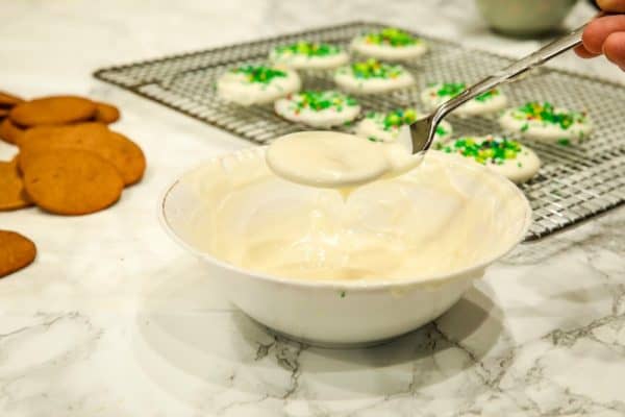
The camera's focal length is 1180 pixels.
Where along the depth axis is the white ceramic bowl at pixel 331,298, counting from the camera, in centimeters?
44 centimeters or so.
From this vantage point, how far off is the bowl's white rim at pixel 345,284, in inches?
17 inches from the camera.
